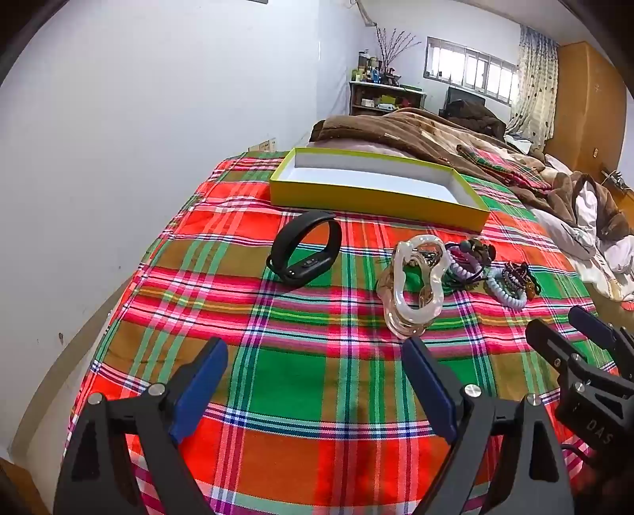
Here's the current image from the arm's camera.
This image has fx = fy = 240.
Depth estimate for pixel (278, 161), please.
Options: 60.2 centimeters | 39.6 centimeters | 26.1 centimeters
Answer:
39.6 centimeters
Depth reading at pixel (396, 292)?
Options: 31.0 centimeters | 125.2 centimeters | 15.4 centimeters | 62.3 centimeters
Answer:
15.4 centimeters
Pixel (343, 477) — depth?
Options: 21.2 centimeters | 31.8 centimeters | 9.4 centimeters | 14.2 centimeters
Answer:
9.4 centimeters
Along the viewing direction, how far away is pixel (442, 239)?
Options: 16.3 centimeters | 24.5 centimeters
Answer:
24.5 centimeters
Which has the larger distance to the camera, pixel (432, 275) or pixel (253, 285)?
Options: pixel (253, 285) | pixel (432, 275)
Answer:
pixel (253, 285)
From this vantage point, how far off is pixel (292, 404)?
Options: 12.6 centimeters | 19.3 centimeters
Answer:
12.6 centimeters
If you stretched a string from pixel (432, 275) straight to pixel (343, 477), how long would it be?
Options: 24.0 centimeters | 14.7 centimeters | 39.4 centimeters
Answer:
14.7 centimeters
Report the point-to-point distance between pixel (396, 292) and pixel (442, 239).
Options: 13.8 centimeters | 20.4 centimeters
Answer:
13.8 centimeters
